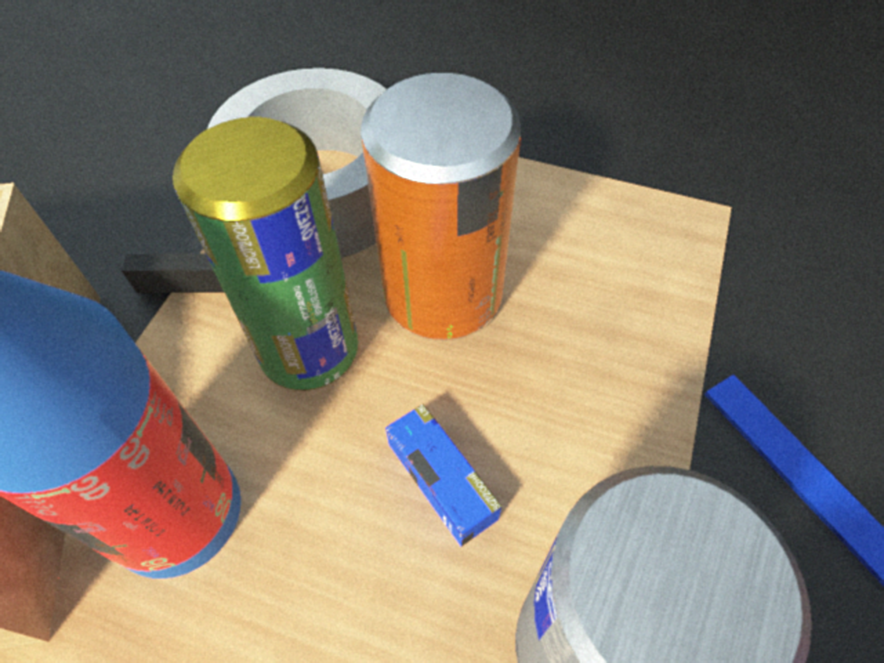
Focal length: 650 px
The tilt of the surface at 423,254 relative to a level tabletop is 90 degrees.
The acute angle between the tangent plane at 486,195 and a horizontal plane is 90 degrees.
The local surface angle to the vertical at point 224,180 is 90 degrees.
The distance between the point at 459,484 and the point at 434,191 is 126 mm.
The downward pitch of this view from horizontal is 57 degrees.
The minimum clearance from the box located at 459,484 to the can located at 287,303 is 44 mm.
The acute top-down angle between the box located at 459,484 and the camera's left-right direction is 55 degrees.
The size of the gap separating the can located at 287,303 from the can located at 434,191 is 21 mm.
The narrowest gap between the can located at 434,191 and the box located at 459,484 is 46 mm.
